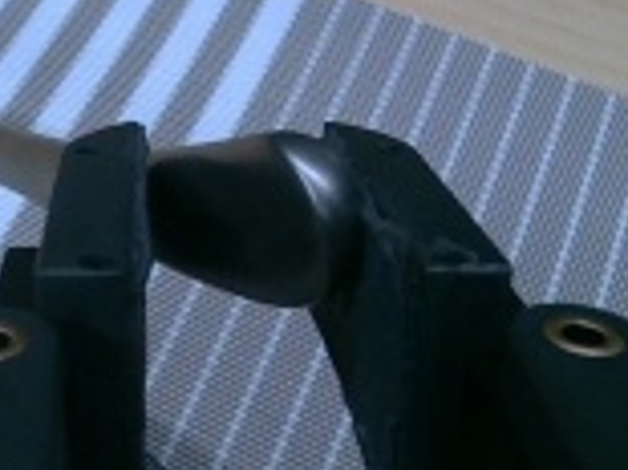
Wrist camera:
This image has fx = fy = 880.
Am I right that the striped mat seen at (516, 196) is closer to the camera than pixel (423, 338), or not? No
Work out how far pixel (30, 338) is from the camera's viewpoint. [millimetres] Approximately 69 millimetres
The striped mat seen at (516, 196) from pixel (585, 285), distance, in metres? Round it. Approximately 0.03 metres
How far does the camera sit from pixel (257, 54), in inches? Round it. Approximately 11 inches
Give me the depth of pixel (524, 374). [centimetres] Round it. Approximately 7 centimetres
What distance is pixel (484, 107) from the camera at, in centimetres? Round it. Approximately 28 centimetres
